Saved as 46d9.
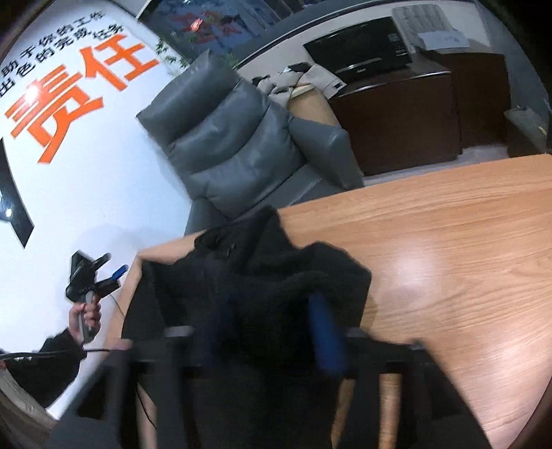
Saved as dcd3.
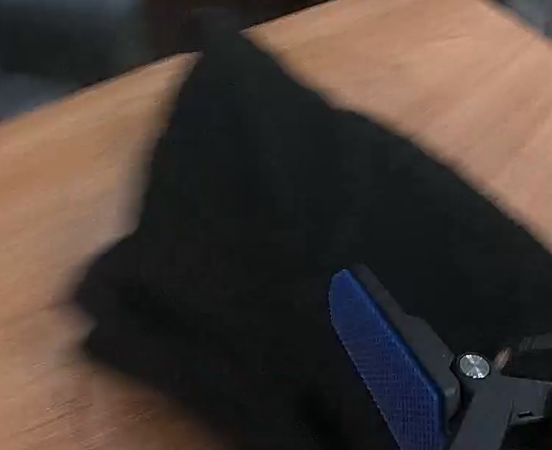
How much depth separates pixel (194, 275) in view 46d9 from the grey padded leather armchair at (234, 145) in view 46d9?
61.1 cm
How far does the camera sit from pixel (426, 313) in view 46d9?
14.4 cm
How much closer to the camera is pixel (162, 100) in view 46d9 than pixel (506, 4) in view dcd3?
78.7 cm
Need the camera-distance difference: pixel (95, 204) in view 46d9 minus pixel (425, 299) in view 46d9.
58.2 cm
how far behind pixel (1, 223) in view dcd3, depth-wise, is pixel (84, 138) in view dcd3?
6.4 cm
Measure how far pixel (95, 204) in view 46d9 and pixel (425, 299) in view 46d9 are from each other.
112.6 cm
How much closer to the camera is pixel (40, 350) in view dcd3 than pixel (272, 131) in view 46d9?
60.0 cm
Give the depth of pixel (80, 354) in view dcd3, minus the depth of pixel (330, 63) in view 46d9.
-46.9 cm
